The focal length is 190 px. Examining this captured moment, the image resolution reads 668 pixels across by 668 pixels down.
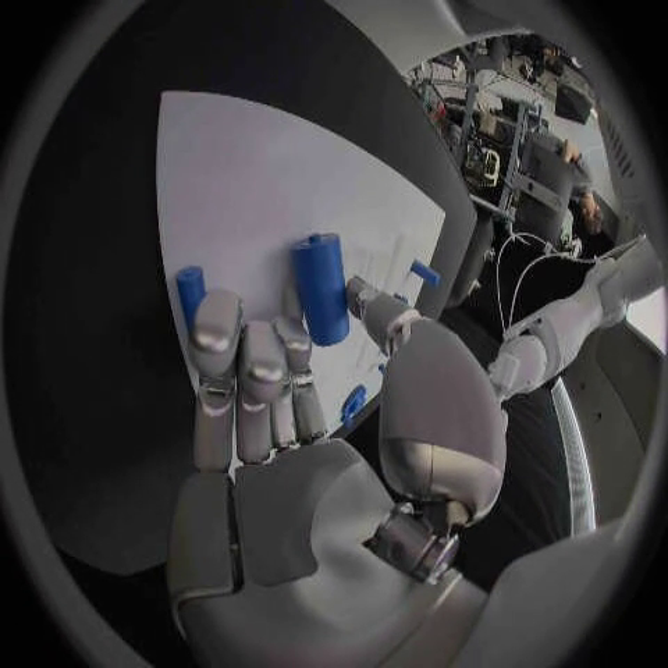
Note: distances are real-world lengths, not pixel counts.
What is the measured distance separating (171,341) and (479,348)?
3081mm

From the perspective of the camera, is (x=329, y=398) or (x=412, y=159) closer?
(x=412, y=159)

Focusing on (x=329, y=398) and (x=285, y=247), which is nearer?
(x=285, y=247)

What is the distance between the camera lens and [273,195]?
0.315ft

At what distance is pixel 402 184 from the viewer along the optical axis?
159 millimetres

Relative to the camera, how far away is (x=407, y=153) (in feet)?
0.477

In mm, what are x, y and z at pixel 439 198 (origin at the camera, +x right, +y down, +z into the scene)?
(169, -166, 228)

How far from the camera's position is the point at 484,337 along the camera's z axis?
2.446 m

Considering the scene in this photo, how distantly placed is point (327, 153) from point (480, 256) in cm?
159.7

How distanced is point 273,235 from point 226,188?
0.125 ft

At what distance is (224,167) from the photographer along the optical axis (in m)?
0.072

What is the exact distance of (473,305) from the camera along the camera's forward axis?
2.643 m

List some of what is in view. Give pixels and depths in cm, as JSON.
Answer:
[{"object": "upright blue cylinder", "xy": [322, 285], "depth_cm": 11.7}, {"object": "smaller blue peg", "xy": [189, 292], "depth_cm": 7.7}]

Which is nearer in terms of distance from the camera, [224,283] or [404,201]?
[224,283]

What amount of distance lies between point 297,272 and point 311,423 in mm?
77

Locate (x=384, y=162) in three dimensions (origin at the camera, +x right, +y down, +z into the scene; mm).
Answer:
(50, -123, 136)

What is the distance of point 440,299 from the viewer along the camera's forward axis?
54.5 cm

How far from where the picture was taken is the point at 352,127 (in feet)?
0.334
